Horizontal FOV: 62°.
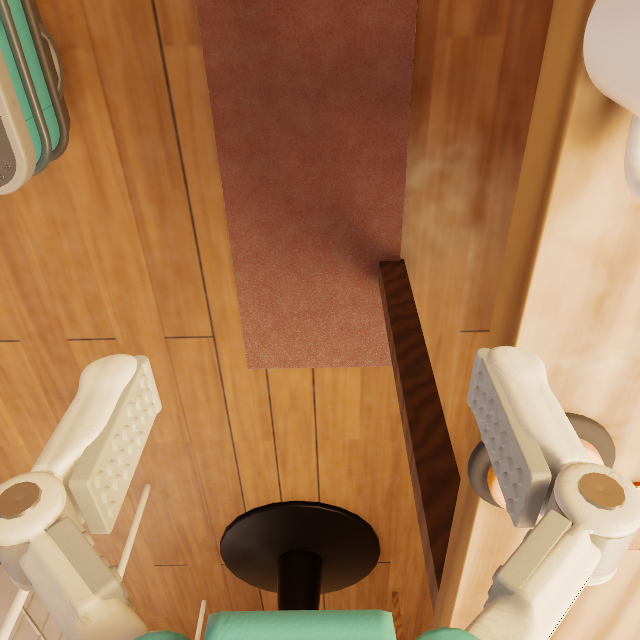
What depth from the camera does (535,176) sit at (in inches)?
12.07

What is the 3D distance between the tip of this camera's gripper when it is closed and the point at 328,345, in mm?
1298

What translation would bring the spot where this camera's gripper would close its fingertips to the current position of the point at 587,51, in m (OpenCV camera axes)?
(0.122, -0.133, 0.119)

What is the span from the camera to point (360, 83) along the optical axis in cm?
103.9

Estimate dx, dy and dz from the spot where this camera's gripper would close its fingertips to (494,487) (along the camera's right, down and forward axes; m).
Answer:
(0.133, 0.113, 0.280)

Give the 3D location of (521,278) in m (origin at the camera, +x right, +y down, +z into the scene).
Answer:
(0.126, -0.026, 0.332)

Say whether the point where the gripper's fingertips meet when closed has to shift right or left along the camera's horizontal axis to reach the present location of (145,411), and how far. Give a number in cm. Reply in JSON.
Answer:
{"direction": "left", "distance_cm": 3.5}

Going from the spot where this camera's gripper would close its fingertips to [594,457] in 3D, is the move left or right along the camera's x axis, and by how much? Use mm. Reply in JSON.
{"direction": "right", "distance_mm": 198}

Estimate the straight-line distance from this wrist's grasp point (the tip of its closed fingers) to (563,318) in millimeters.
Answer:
266

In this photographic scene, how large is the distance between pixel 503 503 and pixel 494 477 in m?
0.028

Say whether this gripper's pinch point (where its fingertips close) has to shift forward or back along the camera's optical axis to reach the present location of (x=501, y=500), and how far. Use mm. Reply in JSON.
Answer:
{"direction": "forward", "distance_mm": 286}

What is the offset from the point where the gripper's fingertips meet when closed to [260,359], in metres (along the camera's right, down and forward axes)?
(-0.160, 0.095, 1.325)

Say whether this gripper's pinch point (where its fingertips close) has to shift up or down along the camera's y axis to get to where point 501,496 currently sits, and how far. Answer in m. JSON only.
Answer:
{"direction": "down", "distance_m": 0.121}

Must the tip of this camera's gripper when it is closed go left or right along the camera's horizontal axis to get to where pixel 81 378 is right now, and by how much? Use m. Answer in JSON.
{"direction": "left", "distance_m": 0.047}

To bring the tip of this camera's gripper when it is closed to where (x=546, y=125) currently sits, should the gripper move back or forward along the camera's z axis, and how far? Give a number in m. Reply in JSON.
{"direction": "forward", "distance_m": 0.170}

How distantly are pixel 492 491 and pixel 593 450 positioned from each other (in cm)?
7.8

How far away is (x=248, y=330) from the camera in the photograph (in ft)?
4.554

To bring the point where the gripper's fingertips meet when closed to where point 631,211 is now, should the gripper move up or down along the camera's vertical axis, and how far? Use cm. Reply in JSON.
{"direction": "up", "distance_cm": 7.2}

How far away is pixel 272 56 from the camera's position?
1.011 metres

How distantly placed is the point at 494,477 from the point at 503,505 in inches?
1.27
